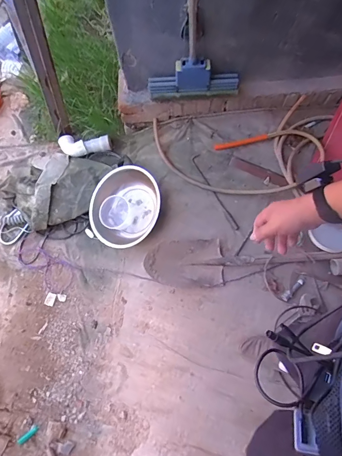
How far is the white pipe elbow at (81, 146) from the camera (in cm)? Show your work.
Endpoints: (59, 145), (111, 145)
Physical size ~ 27.5 cm
Size in the image = 111 - 59 = 52 px
Focal length ~ 330 px
Depth = focal length * physical size / size in the image = 330 * 27.5 / 52 = 174.5 cm
